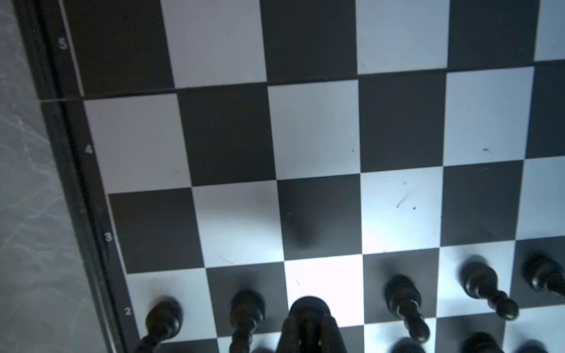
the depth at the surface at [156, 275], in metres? It's about 0.134 metres away.
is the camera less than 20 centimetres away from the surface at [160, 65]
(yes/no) yes
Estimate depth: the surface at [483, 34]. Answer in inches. 4.0 inches.
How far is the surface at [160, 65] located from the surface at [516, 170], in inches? Straight line: 6.0 inches.
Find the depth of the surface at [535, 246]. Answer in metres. The camera is 0.120 metres from the surface at [535, 246].
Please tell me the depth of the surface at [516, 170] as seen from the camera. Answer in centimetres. About 11.2 centimetres from the camera.
